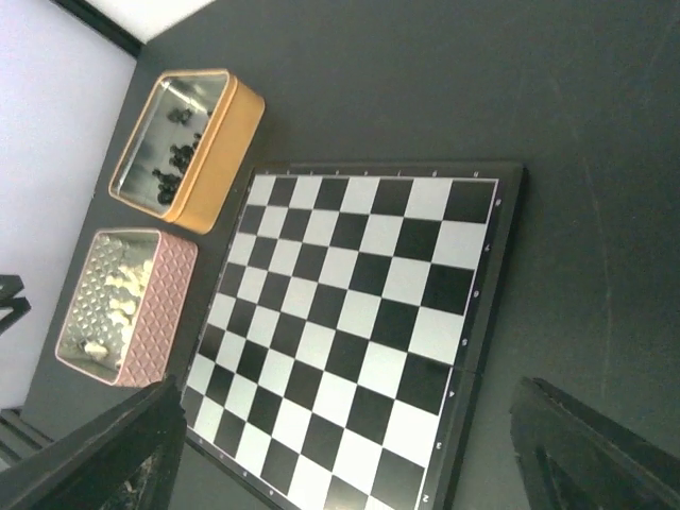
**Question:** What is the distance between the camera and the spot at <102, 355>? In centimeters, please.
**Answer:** ~53.1 cm

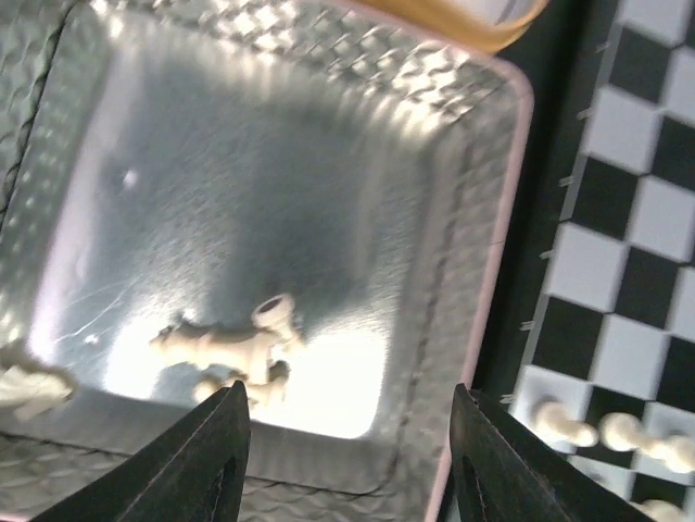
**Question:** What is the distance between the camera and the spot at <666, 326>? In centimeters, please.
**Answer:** ~19.0 cm

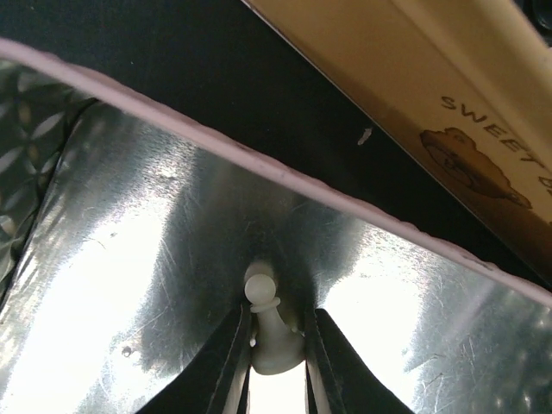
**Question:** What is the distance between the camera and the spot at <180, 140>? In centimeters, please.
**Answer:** ~8.7 cm

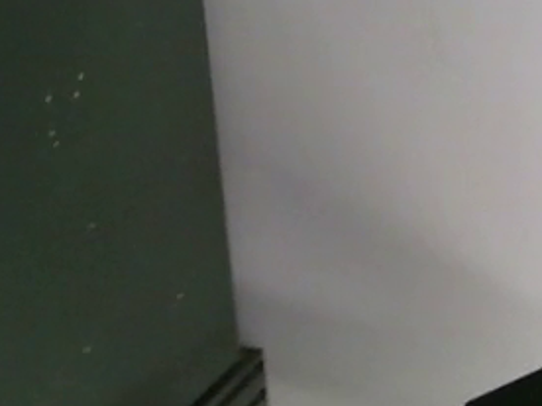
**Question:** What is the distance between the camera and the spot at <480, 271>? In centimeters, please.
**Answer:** ~70.2 cm

